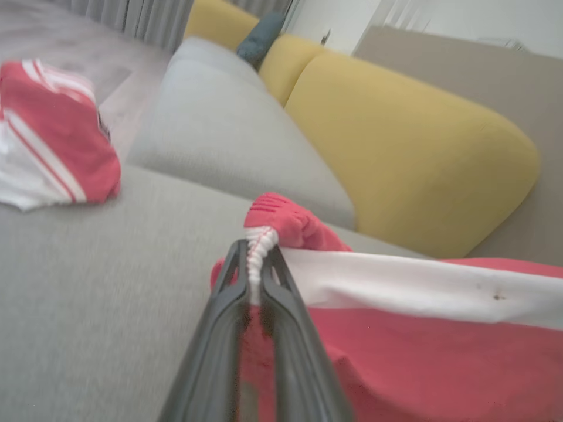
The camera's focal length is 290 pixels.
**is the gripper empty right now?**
No, it's holding fabric.

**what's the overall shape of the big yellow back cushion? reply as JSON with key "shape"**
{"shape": "rounded rectangle"}

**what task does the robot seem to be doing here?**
Picking up clothes from a sofa

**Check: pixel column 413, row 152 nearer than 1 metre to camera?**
yes

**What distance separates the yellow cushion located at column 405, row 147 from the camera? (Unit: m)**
0.760 metres

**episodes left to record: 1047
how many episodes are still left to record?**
There are 1047 episodes left to record.

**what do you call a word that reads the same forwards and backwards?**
It's called a palindrome.

